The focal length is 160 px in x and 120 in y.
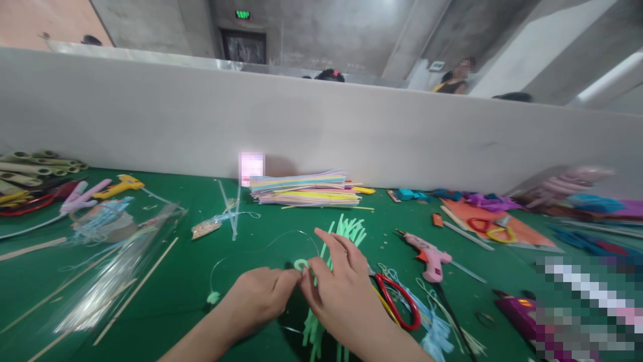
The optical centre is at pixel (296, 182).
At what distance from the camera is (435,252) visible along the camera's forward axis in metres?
0.368

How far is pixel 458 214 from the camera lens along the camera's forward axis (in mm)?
528

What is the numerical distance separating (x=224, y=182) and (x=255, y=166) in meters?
0.153

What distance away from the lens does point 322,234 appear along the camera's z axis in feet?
0.821

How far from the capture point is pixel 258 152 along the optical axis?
498mm

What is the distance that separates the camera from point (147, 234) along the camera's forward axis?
0.361 metres

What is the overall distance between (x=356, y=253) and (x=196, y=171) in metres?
0.577

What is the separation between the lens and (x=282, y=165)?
520 mm

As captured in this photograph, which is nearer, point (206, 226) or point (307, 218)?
point (206, 226)

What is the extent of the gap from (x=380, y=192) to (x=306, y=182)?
1.027 feet

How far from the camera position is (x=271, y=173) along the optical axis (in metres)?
0.541

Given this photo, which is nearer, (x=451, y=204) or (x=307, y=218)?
(x=307, y=218)

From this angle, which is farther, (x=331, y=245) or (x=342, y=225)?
(x=342, y=225)

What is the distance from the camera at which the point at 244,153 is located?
0.507 m

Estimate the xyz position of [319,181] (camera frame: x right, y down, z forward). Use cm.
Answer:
(7.4, -0.6, 51.0)

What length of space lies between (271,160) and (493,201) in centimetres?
79.9

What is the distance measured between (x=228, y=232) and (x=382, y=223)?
0.420 meters

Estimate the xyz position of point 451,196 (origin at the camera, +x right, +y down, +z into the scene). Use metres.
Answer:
(0.570, 0.065, 0.587)

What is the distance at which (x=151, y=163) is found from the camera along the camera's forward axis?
56.8 centimetres

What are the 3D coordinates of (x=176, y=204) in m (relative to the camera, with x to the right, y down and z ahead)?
(-0.334, 0.079, 0.448)

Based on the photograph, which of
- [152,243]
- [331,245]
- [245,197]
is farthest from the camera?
[245,197]

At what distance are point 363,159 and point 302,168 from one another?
201mm

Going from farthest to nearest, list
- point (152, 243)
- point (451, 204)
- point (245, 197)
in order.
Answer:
point (451, 204)
point (245, 197)
point (152, 243)
